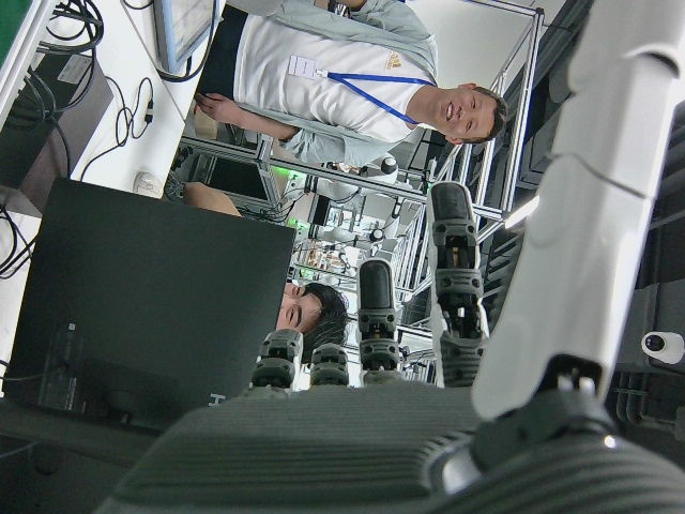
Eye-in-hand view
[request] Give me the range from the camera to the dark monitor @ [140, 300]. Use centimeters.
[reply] Roughly 61 centimeters from the viewpoint.
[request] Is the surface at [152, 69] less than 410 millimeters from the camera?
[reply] no
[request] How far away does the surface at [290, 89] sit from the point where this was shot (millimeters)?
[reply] Roughly 1511 millimeters from the viewpoint.
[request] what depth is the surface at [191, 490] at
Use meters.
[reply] Close to 0.07 meters.
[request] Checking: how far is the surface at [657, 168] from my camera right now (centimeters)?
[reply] Approximately 8 centimeters.
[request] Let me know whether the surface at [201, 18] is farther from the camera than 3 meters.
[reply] no
